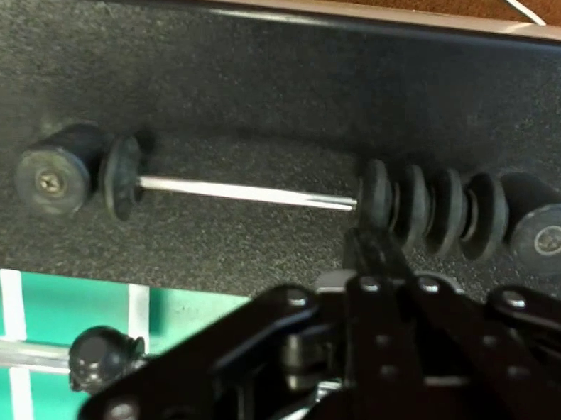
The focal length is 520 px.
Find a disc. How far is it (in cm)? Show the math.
Pixel: (487, 226)
Endpoints: (481, 260), (489, 174)
Apparent size = sqrt((489 - 481)**2 + (260 - 174)**2) = 86 px
True size ~ 3.0 cm
Depth = focal length * true size / apparent size = 520 * 3.0 / 86 = 18.1 cm
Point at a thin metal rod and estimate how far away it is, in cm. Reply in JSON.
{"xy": [260, 194], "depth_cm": 19.7}
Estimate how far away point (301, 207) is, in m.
0.21
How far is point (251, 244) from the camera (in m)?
0.21
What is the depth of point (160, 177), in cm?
18.9
